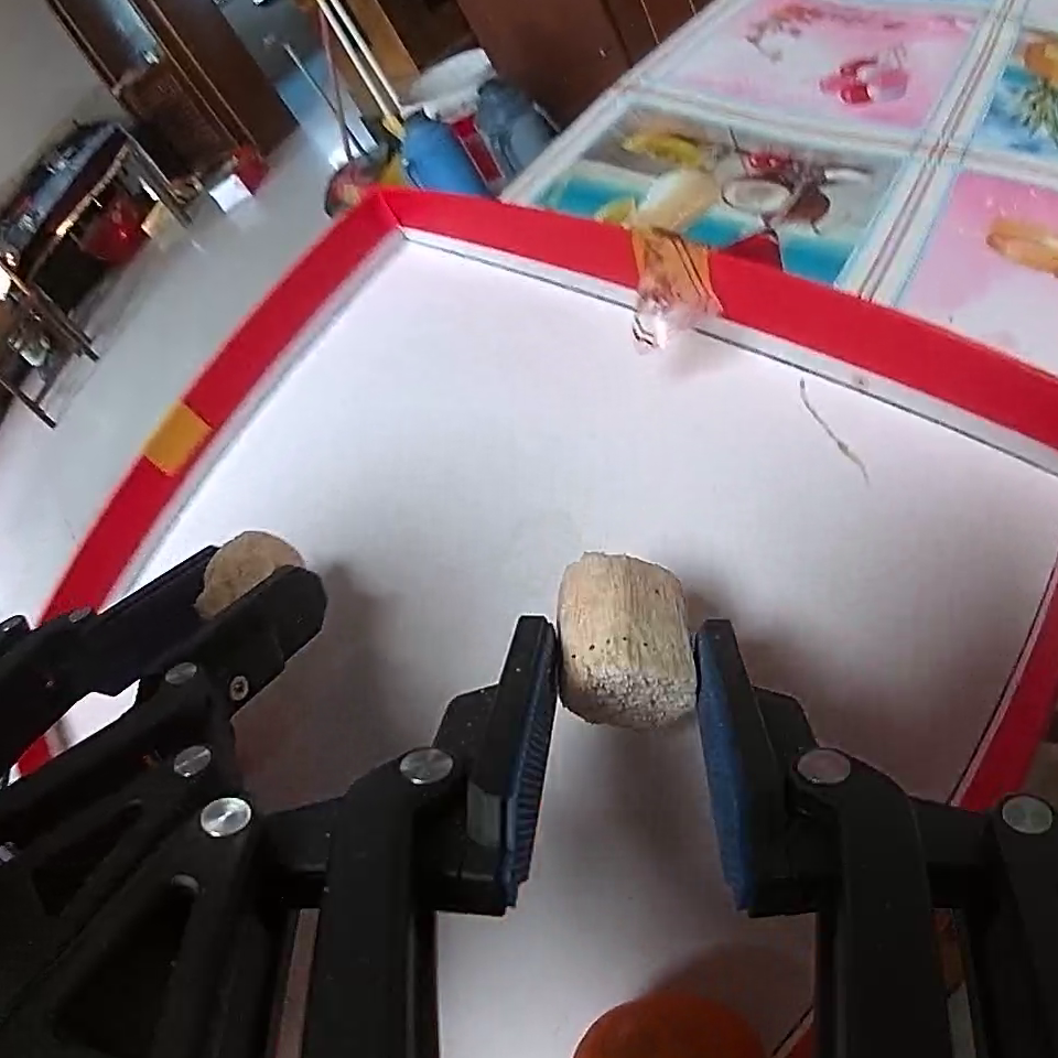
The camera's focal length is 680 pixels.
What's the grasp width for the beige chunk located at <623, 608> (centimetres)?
2 cm

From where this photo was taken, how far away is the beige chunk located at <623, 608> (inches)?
5 in

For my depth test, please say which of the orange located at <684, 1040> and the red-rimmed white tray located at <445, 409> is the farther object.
the red-rimmed white tray

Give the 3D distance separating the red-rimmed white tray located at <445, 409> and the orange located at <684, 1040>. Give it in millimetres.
175 mm

